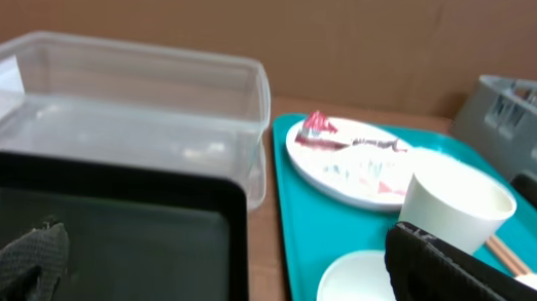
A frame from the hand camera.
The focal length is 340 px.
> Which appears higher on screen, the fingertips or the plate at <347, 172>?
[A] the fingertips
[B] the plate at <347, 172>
B
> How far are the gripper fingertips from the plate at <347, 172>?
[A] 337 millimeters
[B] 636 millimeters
A
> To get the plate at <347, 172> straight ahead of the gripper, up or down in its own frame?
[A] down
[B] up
A
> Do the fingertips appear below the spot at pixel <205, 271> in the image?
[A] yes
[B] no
B
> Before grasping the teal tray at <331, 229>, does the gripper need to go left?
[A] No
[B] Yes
A
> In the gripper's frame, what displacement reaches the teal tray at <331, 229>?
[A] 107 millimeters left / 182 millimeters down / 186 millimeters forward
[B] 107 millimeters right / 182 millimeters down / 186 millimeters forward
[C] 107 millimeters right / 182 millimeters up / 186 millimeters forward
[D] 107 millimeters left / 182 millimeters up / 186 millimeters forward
B
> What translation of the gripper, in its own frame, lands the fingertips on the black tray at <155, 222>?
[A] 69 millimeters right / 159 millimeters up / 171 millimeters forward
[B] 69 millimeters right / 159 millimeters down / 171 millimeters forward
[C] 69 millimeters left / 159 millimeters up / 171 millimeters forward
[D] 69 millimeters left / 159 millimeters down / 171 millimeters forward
D
